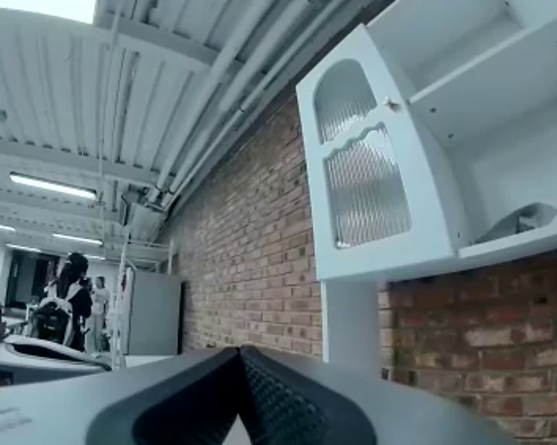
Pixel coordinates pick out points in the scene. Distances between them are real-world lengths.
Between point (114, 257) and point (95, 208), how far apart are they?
0.898 m

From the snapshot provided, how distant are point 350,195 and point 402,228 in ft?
0.487

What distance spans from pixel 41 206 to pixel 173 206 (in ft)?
7.376

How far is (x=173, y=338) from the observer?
198.1 cm

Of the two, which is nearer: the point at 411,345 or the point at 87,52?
the point at 411,345

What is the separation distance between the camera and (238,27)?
1.004m

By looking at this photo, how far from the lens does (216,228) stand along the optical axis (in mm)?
1855

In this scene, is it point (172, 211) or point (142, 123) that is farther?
point (172, 211)

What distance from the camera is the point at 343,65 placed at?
1.963 feet

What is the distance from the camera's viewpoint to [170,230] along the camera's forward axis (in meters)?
3.136

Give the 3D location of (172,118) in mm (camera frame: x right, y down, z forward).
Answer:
(-966, -984, 1986)

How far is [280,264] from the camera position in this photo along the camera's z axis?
1150mm

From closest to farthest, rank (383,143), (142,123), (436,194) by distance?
1. (436,194)
2. (383,143)
3. (142,123)

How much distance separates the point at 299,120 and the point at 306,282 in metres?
0.834

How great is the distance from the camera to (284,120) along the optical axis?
1361 millimetres

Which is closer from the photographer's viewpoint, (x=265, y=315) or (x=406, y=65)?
(x=406, y=65)

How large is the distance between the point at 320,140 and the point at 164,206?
2.732 m

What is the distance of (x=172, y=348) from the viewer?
6.374 feet

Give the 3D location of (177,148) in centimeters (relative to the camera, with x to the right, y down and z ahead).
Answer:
(-84.1, -63.4, 184.7)

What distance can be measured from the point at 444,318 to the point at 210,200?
1910 mm

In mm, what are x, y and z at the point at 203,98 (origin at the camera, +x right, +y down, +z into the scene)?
(-470, -822, 1413)

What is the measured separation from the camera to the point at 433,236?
36.2cm

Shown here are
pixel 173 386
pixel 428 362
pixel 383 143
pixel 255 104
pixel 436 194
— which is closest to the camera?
pixel 173 386
